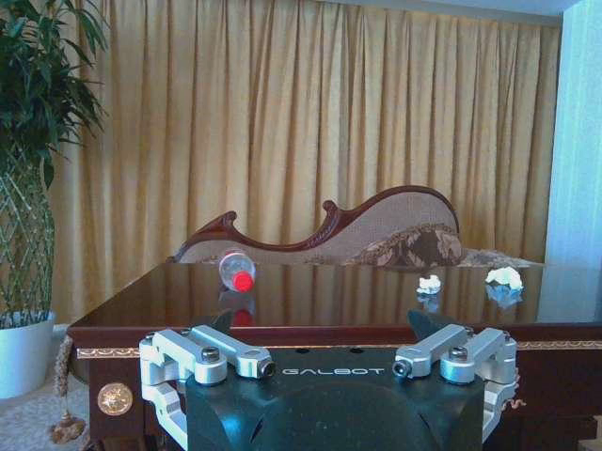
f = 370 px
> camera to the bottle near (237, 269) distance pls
Estimated at 0.647 meters.
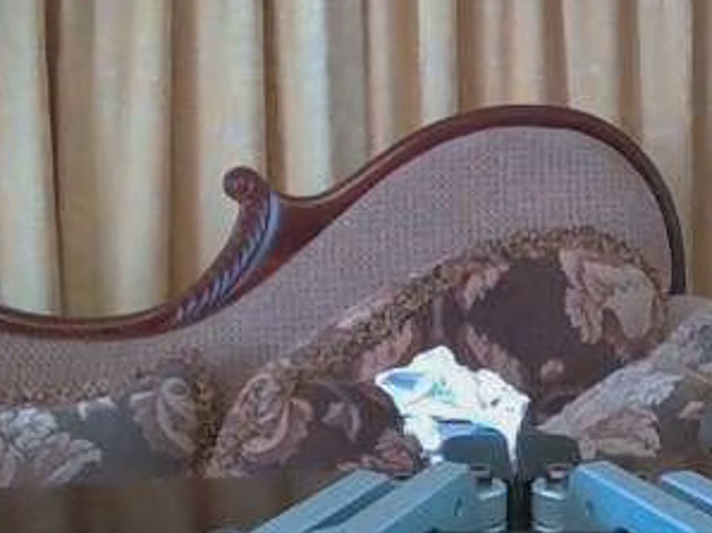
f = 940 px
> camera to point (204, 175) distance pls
Estimated at 2.231 meters.
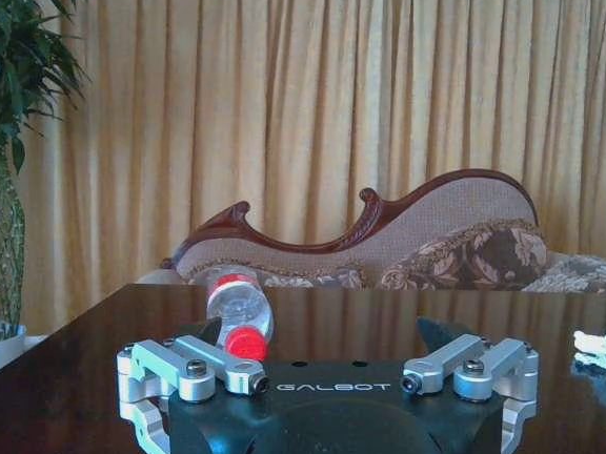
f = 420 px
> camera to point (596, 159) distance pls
Estimated at 2.518 meters.
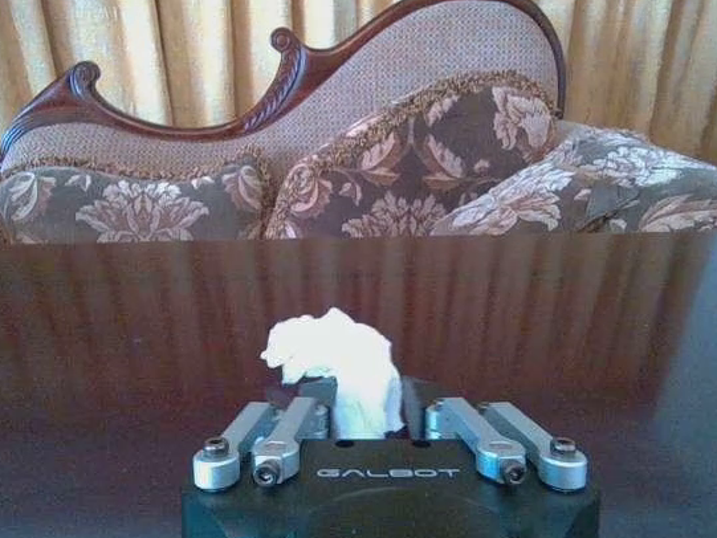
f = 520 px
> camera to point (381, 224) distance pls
Estimated at 1.277 meters.
